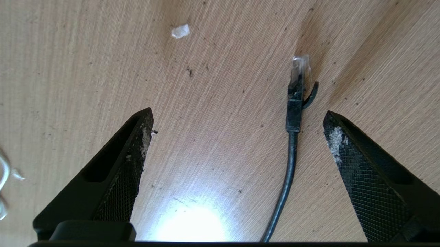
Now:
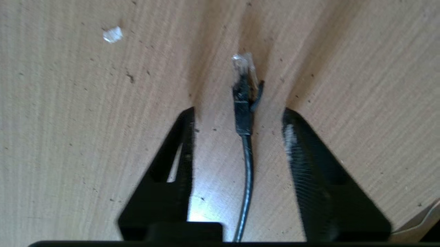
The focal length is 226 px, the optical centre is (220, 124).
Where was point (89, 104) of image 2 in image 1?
[147, 94]
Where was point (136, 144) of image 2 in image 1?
[185, 134]
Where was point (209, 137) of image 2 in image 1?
[255, 132]
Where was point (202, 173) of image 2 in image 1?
[244, 167]
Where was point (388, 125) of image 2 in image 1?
[435, 132]
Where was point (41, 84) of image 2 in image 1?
[107, 74]
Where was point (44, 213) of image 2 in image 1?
hidden
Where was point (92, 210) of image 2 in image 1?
hidden
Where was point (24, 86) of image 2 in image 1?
[92, 74]
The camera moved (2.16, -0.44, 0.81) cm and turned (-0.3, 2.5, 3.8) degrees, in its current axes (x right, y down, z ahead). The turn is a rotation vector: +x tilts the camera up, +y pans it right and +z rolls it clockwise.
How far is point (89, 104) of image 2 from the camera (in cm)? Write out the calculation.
In image 1: (147, 94)
Lens distortion: small
With the camera's turn undone = (147, 94) rotated by (0.3, -2.5, -3.8) degrees = (134, 98)
Disparity in x = 134 - 89 = 45 px
Pixels from centre = 134 - 220 = -86 px
Depth = (focal length * move right - pixels from centre * move ahead) / disparity = (226 * 2.16 - (-86) * 0.81) / 45 = (488.16 - (-69.66)) / 45 = 557.82 / 45 = 12.4 cm
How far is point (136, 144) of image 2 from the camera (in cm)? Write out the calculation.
In image 1: (185, 134)
Lens distortion: small
With the camera's turn undone = (185, 134) rotated by (0.3, -2.5, -3.8) degrees = (176, 136)
Disparity in x = 176 - 136 = 40 px
Pixels from centre = 176 - 220 = -44 px
Depth = (focal length * move right - pixels from centre * move ahead) / disparity = (226 * 2.16 - (-44) * 0.81) / 40 = (488.16 - (-35.64)) / 40 = 523.8 / 40 = 13.1 cm
